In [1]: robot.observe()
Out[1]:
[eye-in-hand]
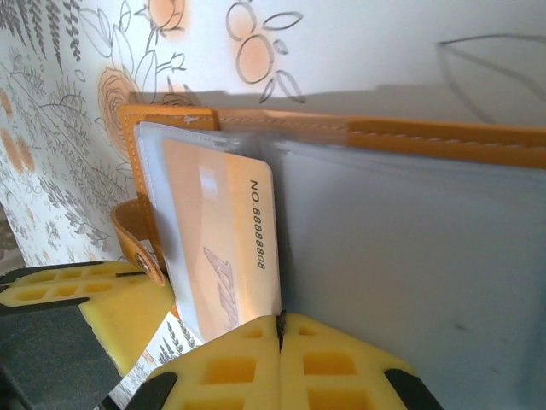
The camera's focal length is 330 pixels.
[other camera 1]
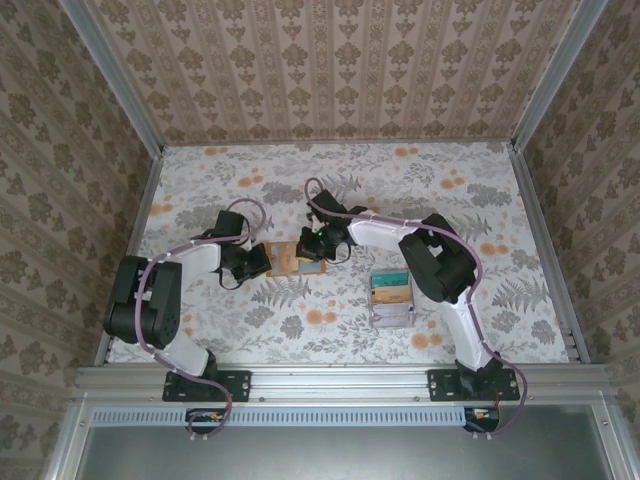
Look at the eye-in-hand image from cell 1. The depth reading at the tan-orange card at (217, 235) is 0.10 metres.
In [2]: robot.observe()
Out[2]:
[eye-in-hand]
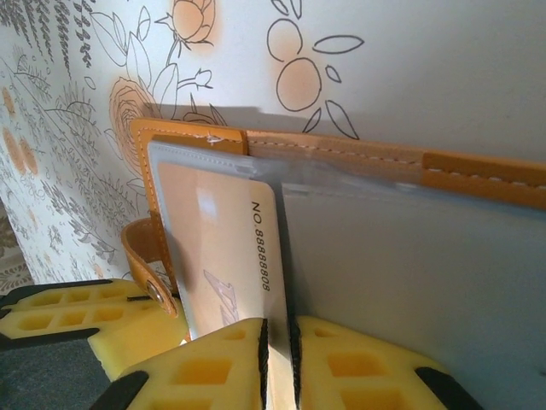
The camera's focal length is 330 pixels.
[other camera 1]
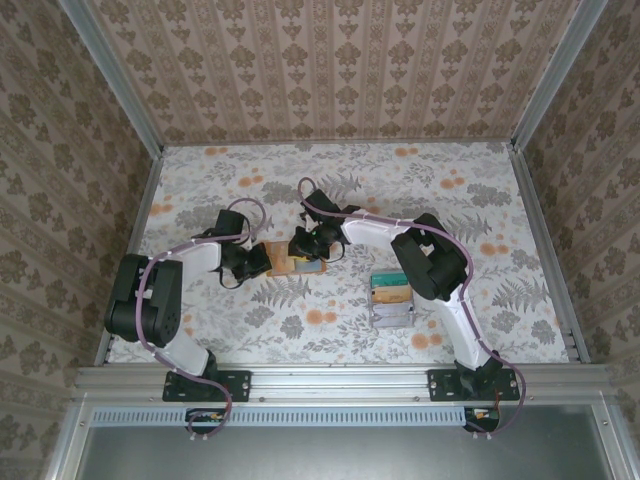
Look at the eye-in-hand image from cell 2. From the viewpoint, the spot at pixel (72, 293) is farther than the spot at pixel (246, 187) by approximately 0.06 metres.
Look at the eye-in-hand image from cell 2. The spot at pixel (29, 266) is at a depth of 0.43 metres.
